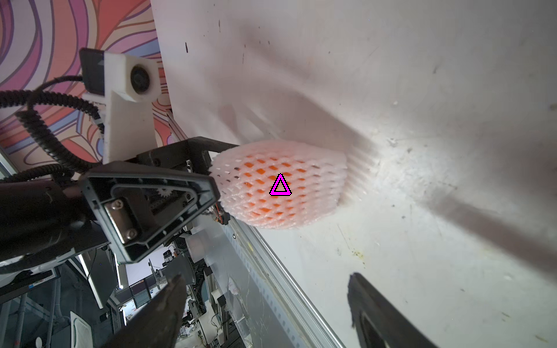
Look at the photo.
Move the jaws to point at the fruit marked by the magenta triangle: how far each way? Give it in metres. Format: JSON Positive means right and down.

{"right_m": 0.006, "down_m": -0.022}

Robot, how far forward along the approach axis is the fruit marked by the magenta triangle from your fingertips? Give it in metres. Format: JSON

{"estimate_m": 0.053}

